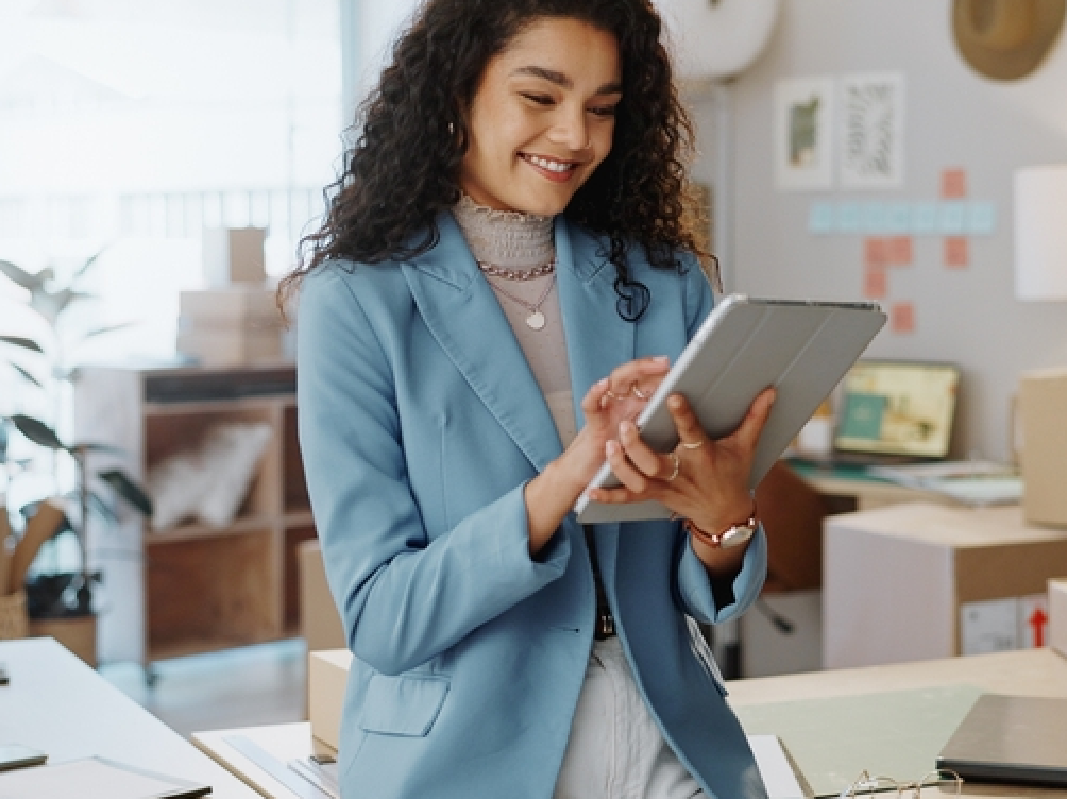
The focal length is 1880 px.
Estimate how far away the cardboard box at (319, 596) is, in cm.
382.2
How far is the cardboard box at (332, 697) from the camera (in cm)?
226.0
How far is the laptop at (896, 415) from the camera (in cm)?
513.7
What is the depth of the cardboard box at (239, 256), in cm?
593.8
